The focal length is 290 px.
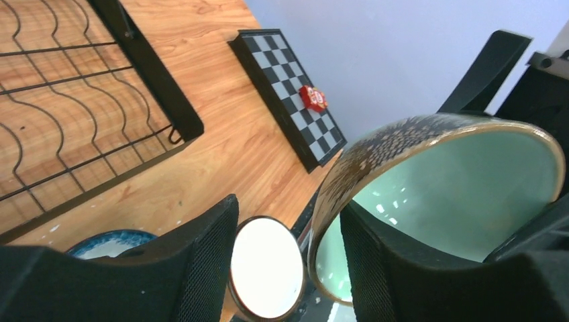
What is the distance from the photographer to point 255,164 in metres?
0.508

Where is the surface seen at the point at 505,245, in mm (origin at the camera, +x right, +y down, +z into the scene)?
(102, 39, 135)

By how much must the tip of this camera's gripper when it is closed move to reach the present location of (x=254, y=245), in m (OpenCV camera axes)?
(-0.042, 0.081, 0.205)

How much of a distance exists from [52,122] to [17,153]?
0.047 meters

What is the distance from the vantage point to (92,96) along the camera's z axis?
349 mm

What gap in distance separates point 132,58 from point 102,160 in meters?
0.145

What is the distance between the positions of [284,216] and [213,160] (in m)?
0.160

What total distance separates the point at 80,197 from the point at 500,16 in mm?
724

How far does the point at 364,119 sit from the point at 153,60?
53.2 cm

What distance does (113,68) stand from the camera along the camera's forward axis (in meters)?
0.382

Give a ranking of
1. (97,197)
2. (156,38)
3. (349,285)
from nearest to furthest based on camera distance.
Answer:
(349,285), (97,197), (156,38)

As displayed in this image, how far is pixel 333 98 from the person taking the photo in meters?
0.754

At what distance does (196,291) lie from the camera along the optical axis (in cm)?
8.3

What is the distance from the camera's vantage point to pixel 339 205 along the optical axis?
11.1 cm

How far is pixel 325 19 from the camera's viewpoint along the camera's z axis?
0.673m

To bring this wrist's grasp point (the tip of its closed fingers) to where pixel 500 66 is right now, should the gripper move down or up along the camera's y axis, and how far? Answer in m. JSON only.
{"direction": "up", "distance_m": 0.079}

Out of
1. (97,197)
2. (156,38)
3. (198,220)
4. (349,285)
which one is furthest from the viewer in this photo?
(156,38)

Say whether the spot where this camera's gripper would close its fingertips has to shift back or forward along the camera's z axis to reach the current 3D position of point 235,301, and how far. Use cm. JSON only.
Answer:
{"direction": "forward", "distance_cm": 16.2}

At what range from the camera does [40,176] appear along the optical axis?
0.283 meters

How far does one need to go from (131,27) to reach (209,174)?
0.214m

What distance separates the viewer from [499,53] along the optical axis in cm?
17.9

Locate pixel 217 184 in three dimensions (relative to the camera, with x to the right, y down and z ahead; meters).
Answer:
(-0.108, 0.030, 0.434)

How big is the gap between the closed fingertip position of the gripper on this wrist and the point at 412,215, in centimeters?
7.5

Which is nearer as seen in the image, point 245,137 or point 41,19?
point 41,19

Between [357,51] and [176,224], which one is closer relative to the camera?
[176,224]

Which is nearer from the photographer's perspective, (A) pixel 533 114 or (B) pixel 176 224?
(A) pixel 533 114

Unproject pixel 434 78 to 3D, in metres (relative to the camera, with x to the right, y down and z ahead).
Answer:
(0.321, -0.189, 0.637)
